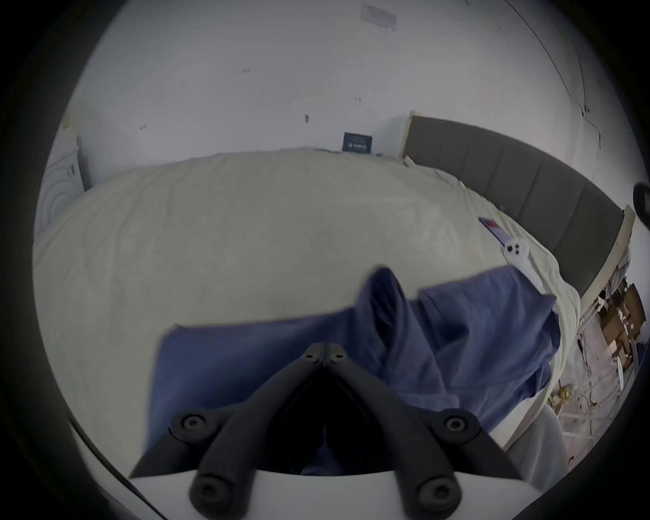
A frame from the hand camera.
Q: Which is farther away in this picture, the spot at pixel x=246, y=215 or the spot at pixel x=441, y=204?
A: the spot at pixel x=441, y=204
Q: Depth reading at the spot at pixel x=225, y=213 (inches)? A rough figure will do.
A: 11 inches
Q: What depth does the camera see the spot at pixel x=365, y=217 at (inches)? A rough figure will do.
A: 13 inches
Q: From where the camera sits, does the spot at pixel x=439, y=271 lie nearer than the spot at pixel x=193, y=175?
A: yep
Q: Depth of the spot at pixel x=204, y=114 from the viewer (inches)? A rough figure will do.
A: 27 inches
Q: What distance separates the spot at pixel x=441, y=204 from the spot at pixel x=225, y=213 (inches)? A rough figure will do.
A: 19 inches
